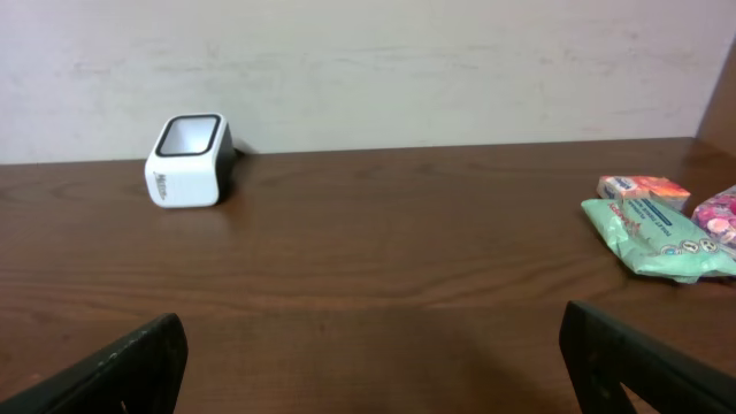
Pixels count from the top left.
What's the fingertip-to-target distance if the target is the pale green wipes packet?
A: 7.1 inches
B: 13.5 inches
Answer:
B: 13.5 inches
